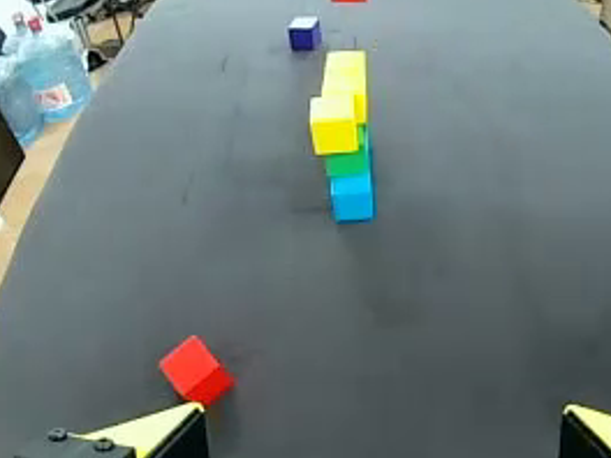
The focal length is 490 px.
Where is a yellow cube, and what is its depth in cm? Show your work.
Position in the image: (329, 114)
Edge pixels: (334, 95), (334, 153)
Apparent span = 153 - 95 = 58 px
Physical span ≈ 4.2 cm
Distance from the camera = focal length × physical span / apparent span = 490 × 4.2 / 58 = 35.5 cm
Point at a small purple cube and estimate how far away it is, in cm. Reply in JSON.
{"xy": [304, 33], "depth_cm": 53.8}
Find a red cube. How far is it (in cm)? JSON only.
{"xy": [190, 364], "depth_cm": 27.8}
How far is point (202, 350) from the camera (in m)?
0.284
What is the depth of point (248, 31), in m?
0.605
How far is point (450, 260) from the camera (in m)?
0.354
